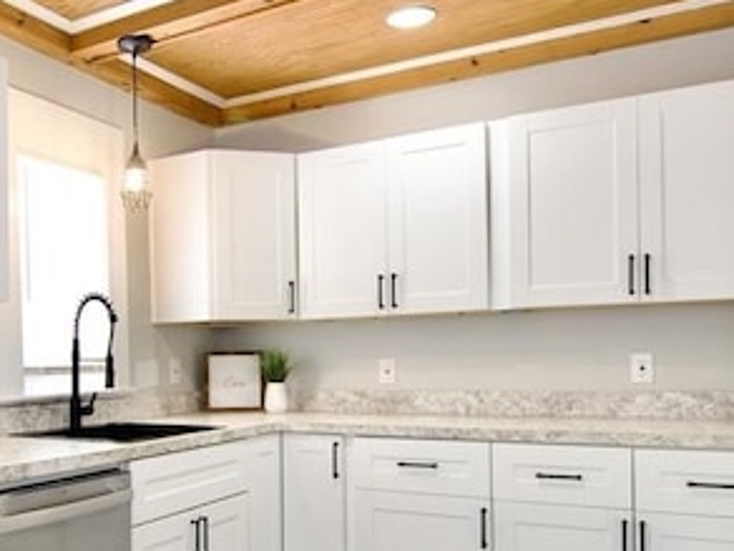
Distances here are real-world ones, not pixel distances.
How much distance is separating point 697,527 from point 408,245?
60.8 inches

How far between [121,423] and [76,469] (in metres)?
1.18

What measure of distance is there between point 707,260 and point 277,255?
1732 millimetres

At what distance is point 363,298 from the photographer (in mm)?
3655

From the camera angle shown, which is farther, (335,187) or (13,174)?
(335,187)

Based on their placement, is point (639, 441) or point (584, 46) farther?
point (584, 46)

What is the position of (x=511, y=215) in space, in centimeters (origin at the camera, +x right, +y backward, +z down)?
(55, -343, -23)

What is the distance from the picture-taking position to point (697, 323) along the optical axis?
3435 mm

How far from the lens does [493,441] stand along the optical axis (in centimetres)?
306

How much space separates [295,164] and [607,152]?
135cm

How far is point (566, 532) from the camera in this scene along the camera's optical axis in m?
2.95

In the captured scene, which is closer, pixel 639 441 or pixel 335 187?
pixel 639 441

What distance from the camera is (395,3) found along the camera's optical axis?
3172 millimetres

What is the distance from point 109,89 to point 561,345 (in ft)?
7.49

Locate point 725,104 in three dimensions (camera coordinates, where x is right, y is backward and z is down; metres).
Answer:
(1.23, -3.21, -0.58)

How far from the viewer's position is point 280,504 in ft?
10.8

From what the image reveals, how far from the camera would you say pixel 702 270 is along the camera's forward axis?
3190 mm

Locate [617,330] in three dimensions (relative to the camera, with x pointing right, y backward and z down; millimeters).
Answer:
(1002, -3534, 248)

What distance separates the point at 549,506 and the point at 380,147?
1.69 metres

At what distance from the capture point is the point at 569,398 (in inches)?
140

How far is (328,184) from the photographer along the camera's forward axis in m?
3.79
